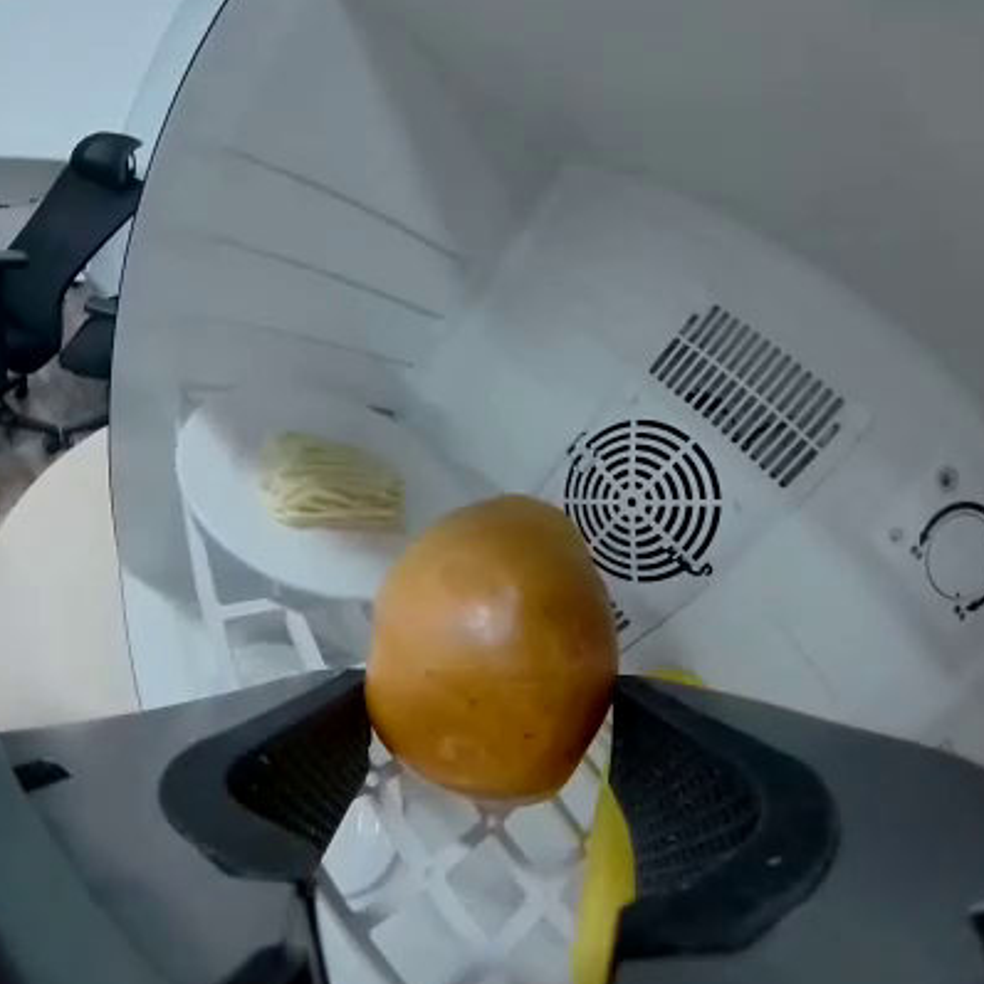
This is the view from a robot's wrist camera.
Input: Ignore everything else; how wide is the fan vent at (639, 498)?
Output: around 7.8 centimetres
Input: Which of the orange at (488, 646) and the fan vent at (639, 498) is the camera farther from?
Output: the fan vent
Input: Estimate the true distance between the fan vent at (639, 498) and the orange at (488, 646).
Output: around 12.5 centimetres
